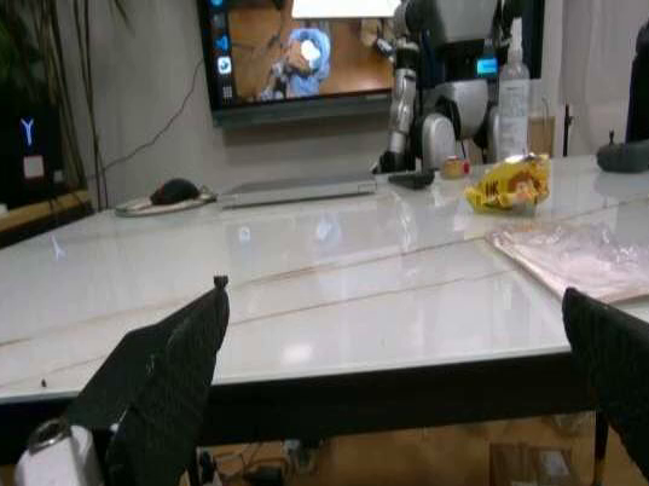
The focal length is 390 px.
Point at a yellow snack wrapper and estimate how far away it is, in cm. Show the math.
Location: (517, 181)
Opposite edges: (466, 190), (548, 177)
Apparent span = √((548 − 466)² + (190 − 177)²) = 83 px
True span ≈ 10.4 cm
Distance from the camera = focal length × true span / apparent span = 390 × 10.4 / 83 = 48.9 cm
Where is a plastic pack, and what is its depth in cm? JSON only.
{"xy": [579, 256], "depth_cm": 36.5}
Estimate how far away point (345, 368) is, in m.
0.250
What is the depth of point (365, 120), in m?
2.473
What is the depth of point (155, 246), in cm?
55.4
